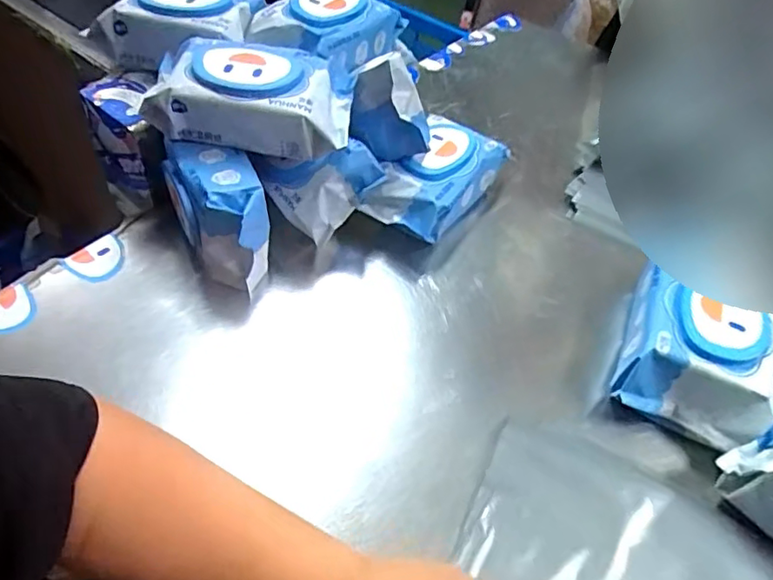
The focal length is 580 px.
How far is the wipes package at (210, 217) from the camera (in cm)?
58.4
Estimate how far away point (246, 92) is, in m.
0.543
